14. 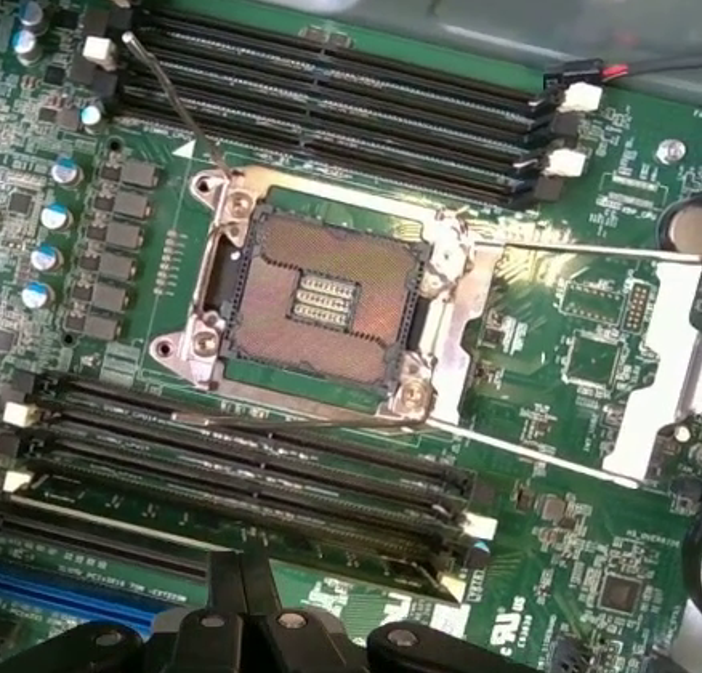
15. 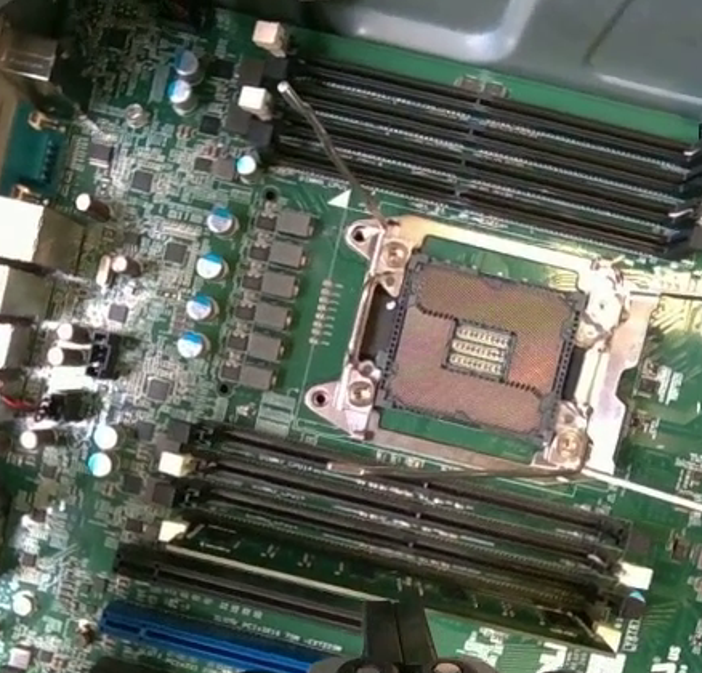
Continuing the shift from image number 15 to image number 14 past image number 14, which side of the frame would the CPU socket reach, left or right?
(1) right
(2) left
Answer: 2
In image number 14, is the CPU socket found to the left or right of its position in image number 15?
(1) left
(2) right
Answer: 1
